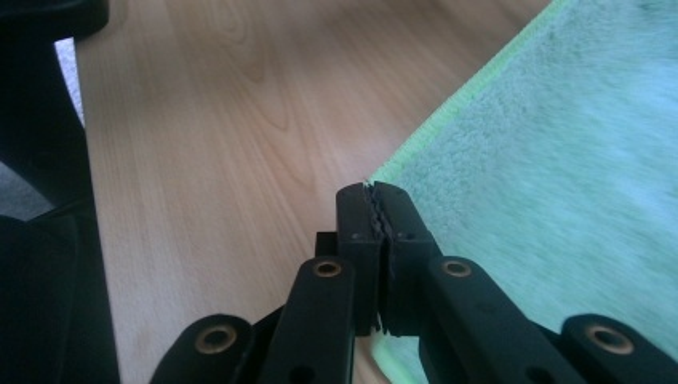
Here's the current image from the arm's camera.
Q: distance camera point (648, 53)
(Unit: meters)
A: 0.202 m
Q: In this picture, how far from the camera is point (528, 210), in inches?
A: 6.3 in
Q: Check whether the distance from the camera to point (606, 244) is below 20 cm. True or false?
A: True
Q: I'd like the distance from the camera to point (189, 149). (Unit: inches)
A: 7.1 in
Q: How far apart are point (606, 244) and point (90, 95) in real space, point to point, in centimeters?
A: 27.5 cm
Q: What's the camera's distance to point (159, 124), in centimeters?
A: 18.9 cm
